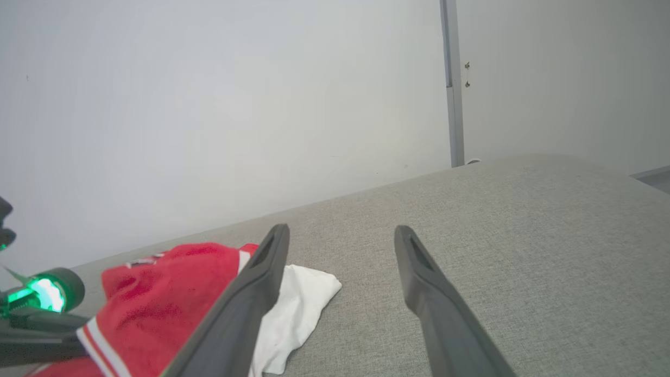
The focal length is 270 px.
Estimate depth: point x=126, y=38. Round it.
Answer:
around 17 in
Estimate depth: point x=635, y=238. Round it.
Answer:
around 8 in
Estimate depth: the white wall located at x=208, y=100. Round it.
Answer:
around 19 in
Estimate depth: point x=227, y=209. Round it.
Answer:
around 23 in
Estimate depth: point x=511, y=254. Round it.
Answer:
around 9 in
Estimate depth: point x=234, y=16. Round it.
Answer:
around 17 in
